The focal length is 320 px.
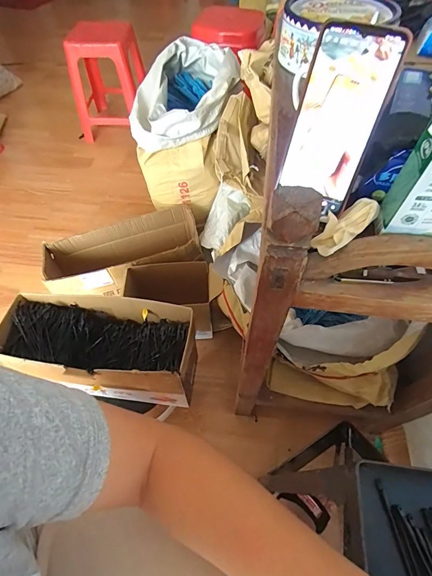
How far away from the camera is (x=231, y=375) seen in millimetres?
992

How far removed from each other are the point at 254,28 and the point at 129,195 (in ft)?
3.61

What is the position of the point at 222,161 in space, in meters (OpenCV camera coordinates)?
(0.018, -0.343, 0.862)

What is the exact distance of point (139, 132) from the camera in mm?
936

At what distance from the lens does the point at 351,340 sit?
563 millimetres

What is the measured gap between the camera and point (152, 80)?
3.376ft

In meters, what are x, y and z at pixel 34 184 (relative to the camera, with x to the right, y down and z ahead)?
(-0.933, -0.531, 1.627)

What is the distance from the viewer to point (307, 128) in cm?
32.2

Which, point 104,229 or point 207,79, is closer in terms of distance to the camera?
point 104,229

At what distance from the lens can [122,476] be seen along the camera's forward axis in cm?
26.2

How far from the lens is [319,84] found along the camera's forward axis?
30.8 centimetres

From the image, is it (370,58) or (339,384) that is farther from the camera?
(339,384)

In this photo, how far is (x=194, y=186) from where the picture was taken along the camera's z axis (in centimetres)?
104.4

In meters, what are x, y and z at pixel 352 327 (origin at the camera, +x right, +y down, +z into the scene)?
(0.245, 0.070, 0.568)

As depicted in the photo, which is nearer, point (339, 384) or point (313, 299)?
point (313, 299)

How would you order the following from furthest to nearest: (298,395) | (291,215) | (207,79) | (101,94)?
1. (101,94)
2. (207,79)
3. (298,395)
4. (291,215)

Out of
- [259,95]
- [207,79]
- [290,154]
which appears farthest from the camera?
[207,79]

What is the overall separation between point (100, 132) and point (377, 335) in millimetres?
1899

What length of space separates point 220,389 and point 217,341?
0.522 feet

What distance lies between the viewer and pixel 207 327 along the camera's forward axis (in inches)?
36.71

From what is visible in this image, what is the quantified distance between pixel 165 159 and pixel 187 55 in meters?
0.42

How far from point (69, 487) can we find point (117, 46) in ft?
6.28

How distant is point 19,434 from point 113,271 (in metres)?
0.82
